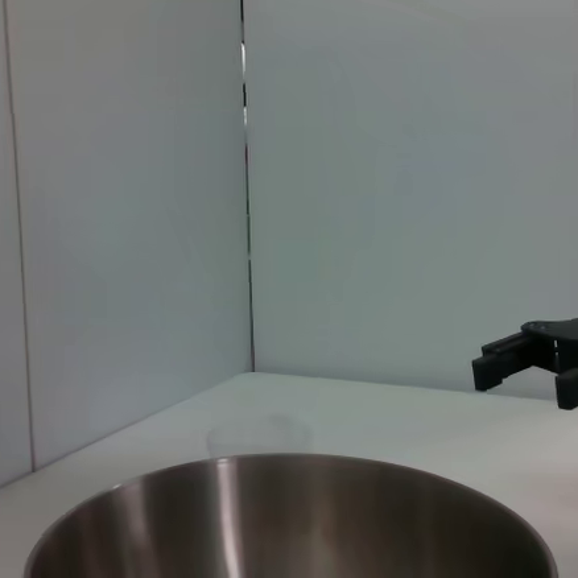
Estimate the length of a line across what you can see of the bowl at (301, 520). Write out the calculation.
Real span ≈ 20.6 cm
Edges: (64, 515), (517, 515)
Span in pixels = 517 - 64 = 453 px
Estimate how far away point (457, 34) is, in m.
0.888
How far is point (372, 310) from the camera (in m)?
0.969
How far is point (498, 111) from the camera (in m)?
0.874
